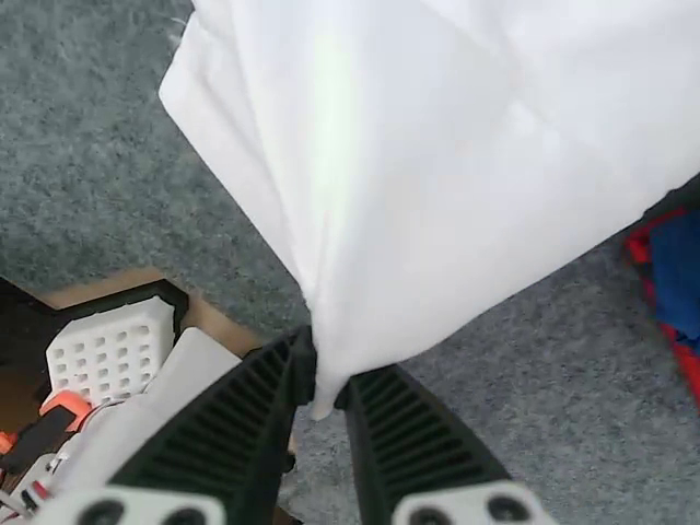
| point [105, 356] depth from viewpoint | 21.8cm |
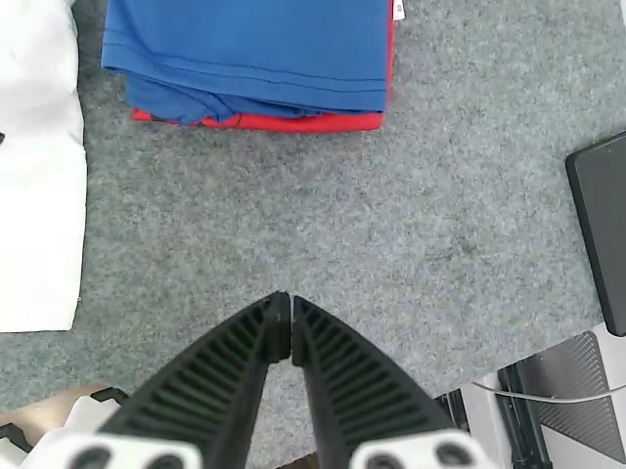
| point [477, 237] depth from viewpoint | 33.6cm |
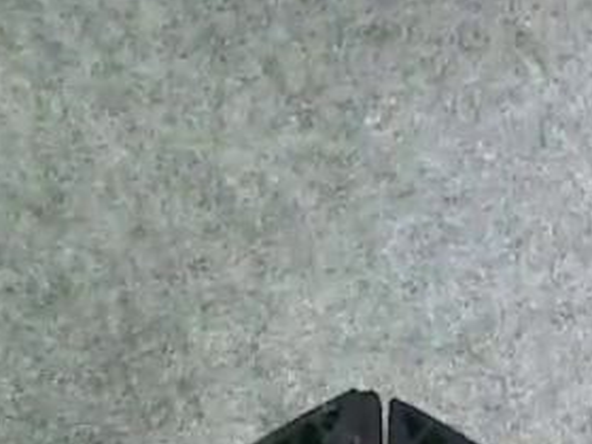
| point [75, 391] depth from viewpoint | 26.1cm |
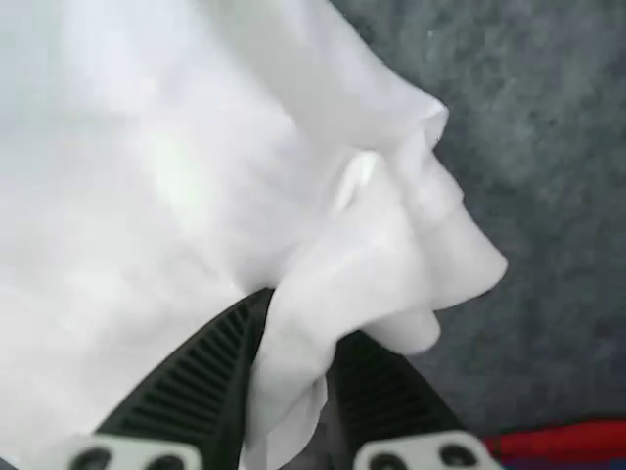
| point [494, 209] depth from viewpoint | 12.6cm |
